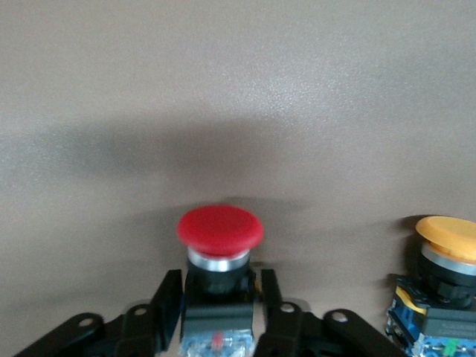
1. Jaw opening for the red-capped button near column 217, row 230? Tell me briefly.
Around 0.038 meters, I'd say.
2. Work out how far the yellow-capped button near column 451, row 236 is from the red-capped button near column 217, row 230. Tell me briefly.
Straight line: 0.111 meters.
3. What's the camera's distance to the red-capped button near column 217, row 230? Tell me briefly.
Estimated at 0.123 meters.
